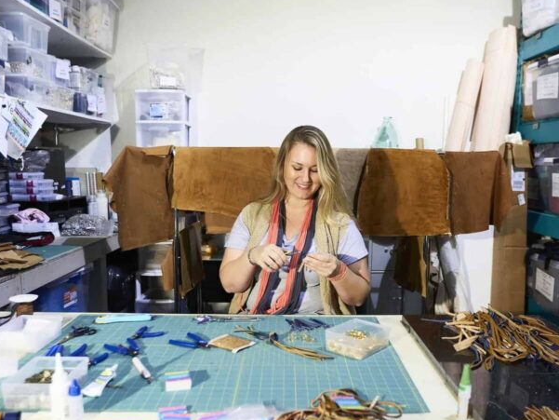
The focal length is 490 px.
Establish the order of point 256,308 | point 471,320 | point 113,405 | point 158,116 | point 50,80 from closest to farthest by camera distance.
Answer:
1. point 113,405
2. point 471,320
3. point 256,308
4. point 50,80
5. point 158,116

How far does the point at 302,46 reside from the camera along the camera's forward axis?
12.4ft

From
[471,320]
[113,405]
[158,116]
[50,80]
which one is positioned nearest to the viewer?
[113,405]

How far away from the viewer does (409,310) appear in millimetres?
3567

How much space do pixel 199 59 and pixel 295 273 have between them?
7.57ft

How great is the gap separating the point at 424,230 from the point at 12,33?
247cm

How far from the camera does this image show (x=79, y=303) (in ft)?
9.64

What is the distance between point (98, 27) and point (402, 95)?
7.39ft

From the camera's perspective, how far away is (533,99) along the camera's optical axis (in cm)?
301

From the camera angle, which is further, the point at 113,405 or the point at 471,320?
the point at 471,320

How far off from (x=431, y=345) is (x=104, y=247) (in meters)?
2.33

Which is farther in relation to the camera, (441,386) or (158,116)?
(158,116)

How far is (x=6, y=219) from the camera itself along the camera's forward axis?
304 cm

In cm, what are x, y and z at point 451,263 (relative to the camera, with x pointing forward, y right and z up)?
(367, 133, -41)

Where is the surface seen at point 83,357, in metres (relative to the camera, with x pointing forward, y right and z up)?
(1.30, -0.52, -0.39)

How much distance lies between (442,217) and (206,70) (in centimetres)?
215

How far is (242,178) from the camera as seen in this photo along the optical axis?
8.82 ft

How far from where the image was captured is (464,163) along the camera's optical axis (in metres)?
2.78

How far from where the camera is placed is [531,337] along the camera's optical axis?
1.39 meters

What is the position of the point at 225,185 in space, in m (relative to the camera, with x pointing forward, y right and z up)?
(2.70, -0.29, 0.13)

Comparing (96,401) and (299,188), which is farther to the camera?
(299,188)

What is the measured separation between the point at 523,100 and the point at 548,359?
2431 mm

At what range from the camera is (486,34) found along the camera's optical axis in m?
3.69
